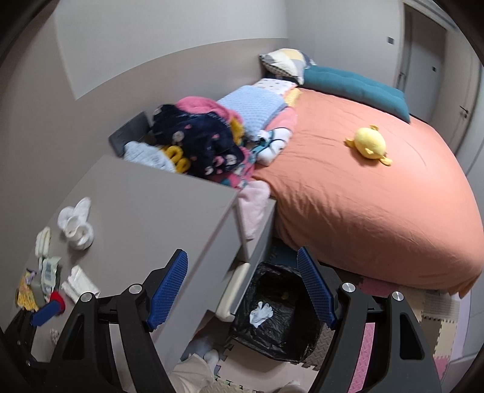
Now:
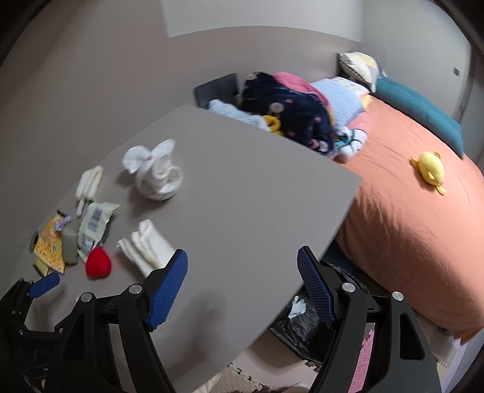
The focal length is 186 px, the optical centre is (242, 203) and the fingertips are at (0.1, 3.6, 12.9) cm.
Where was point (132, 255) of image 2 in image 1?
[70, 293]
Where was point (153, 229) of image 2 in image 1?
[81, 272]
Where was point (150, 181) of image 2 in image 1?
[69, 238]
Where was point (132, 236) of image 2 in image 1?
[68, 279]
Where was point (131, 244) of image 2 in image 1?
[69, 285]
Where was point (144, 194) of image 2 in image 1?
[72, 246]
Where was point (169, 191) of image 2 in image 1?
[84, 242]
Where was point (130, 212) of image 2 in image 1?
[69, 261]
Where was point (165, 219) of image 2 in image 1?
[91, 263]
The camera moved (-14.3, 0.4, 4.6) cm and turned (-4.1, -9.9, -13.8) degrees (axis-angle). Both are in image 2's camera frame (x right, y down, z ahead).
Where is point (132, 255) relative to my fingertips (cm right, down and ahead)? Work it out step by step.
In image 1: (70, 293)
Lens distortion: too large to triangulate
Depth ≈ 18.4 cm
Right of the camera ≈ -12.8 cm
Down from the camera ≈ 6.1 cm
Offset = (right, down, depth) - fingertips = (-12.8, 6.1, 18.4) - (0.1, 3.6, 12.9) = (-12.9, 2.5, 5.5) cm
Is that point where the fingertips would close? no
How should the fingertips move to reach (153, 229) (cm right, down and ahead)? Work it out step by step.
In image 1: (81, 272)
Lens distortion: too large to triangulate
Depth ≈ 22.3 cm
Right of the camera ≈ -11.7 cm
Down from the camera ≈ 3.5 cm
Offset = (right, down, depth) - fingertips = (-11.7, 3.5, 22.3) - (0.1, 3.6, 12.9) = (-11.8, -0.1, 9.4) cm
Is that point where the fingertips would close? no
